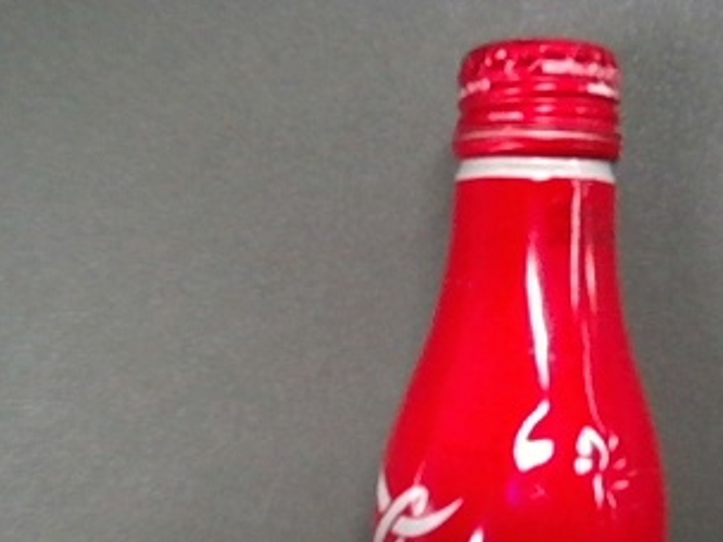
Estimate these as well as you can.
Q: Would the bottle seen at column 517, row 538 be on the right or left hand side of a person facing the camera head-on?
1: right
2: left
A: 2: left
Q: Would the red cap seen at column 533, row 96 sit on the left once the photo is rotated through 180 degrees?
1: yes
2: no
A: 1: yes
Q: Is the left half of the image free of the bottle seen at column 517, row 538?
1: no
2: yes
A: 2: yes
